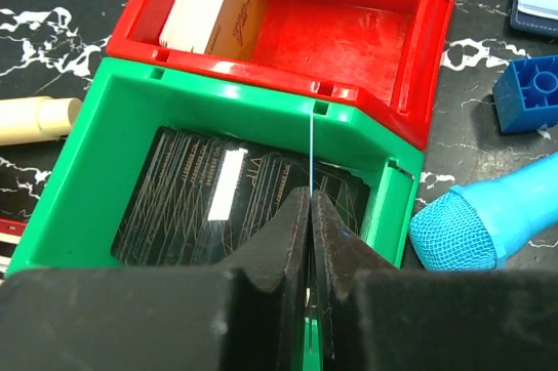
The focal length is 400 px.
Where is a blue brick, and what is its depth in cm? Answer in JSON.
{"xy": [535, 91], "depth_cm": 22.4}
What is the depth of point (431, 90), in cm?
23.9
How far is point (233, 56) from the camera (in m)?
0.271
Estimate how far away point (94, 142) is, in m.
0.214
